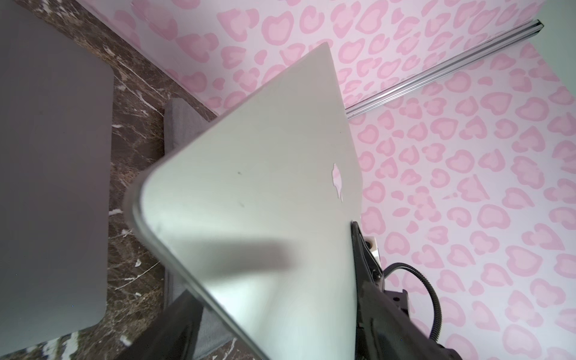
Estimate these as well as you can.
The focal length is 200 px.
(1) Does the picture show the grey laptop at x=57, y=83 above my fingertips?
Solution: Yes
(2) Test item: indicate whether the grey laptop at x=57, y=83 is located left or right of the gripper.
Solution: Left
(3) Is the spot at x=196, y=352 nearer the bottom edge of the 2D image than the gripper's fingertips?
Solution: Yes
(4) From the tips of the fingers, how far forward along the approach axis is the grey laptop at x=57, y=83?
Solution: 7.0 in
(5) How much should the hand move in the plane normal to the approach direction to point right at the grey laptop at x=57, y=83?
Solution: 9.7 in left, then 3.0 in up
